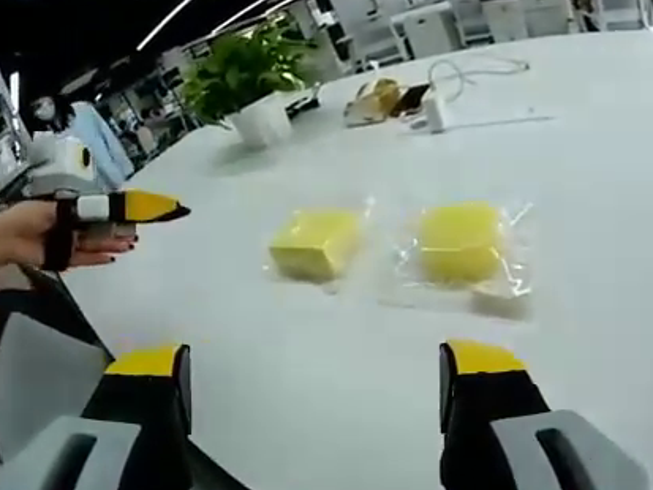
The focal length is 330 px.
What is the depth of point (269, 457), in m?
0.21
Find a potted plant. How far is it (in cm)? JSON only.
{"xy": [236, 84], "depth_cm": 73.4}
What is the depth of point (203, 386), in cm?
29.8
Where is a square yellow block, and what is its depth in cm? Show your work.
Pixel: (313, 250)
Edge pixels: (271, 245), (356, 245)
Size in pixels = 356 − 271 = 85 px
Physical size ≈ 10.0 cm
Depth = focal length × physical size ÷ size in pixels = 330 × 10.0 ÷ 85 = 38.8 cm
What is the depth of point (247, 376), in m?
0.29
